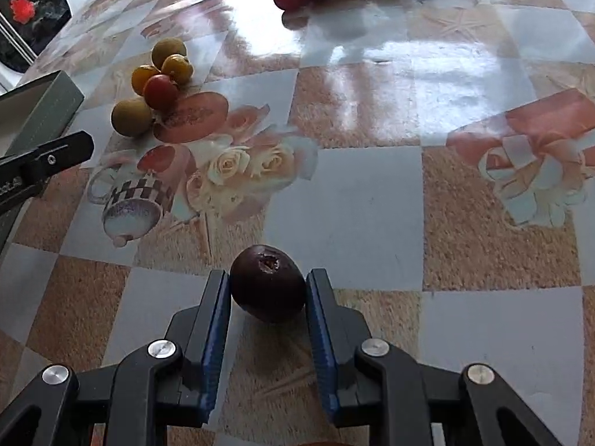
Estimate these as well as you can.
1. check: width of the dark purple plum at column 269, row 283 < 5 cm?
yep
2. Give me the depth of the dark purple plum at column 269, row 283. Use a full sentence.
Relative to the camera, the dark purple plum at column 269, row 283 sits at a depth of 11.2 cm.
